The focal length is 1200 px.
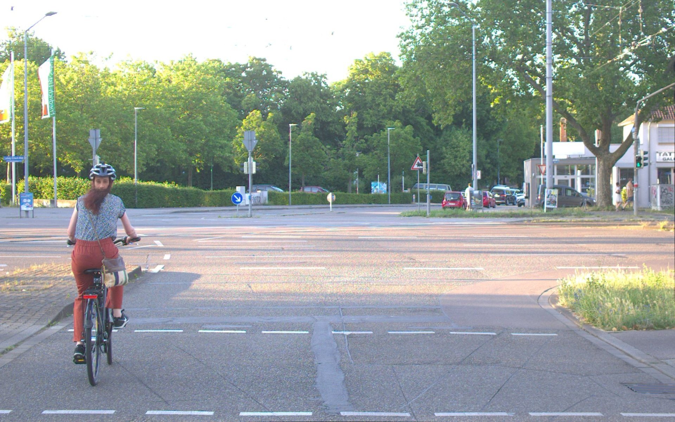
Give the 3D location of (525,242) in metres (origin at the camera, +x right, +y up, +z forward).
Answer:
(4.64, -0.85, 29.31)

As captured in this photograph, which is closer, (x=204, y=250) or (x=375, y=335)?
(x=375, y=335)

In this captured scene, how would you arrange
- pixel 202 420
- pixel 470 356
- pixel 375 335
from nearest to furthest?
pixel 202 420 < pixel 470 356 < pixel 375 335

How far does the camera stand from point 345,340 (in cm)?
1254

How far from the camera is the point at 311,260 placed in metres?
23.9

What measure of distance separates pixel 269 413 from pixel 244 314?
603cm

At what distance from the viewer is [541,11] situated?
6239 cm

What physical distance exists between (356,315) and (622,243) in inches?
608

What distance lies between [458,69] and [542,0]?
5.73m

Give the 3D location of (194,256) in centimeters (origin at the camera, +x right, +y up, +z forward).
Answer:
(-288, -103, 2473)

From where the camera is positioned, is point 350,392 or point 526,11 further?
point 526,11

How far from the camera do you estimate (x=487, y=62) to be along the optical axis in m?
62.3

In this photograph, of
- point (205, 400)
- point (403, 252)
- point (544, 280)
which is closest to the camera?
point (205, 400)

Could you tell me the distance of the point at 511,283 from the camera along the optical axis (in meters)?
19.7

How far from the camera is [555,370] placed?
1082cm

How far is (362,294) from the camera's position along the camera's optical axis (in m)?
17.7

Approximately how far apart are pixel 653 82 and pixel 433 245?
35195 millimetres

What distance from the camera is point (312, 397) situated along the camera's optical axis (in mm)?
9156

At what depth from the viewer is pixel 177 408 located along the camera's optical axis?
8843 millimetres

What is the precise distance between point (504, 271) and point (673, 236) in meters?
10.8

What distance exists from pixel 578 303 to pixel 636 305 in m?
1.23

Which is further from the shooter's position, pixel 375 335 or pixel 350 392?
pixel 375 335

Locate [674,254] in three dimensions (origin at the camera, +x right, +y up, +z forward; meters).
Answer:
(7.16, -1.01, 25.45)
